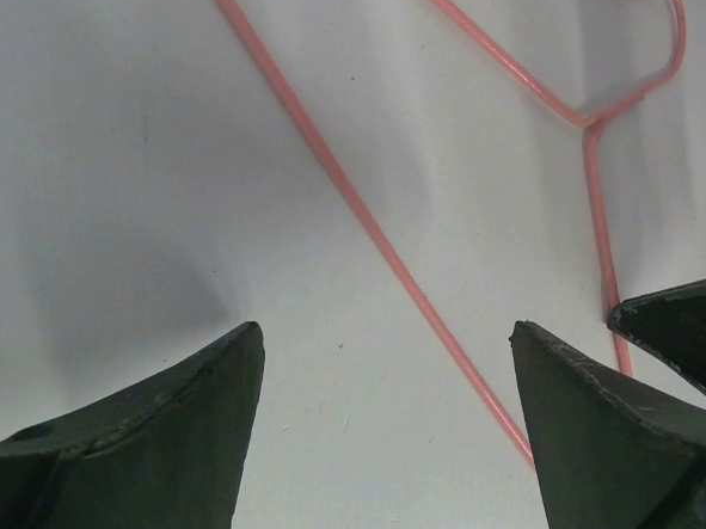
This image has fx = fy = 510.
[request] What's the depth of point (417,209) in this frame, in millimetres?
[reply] 190 millimetres.
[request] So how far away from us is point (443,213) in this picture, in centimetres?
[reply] 19.5 centimetres.
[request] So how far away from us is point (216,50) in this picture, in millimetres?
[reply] 163 millimetres.
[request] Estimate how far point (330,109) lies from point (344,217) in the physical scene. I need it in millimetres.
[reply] 37 millimetres.
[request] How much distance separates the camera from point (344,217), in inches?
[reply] 7.0 inches.
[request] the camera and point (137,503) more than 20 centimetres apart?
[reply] Nope.
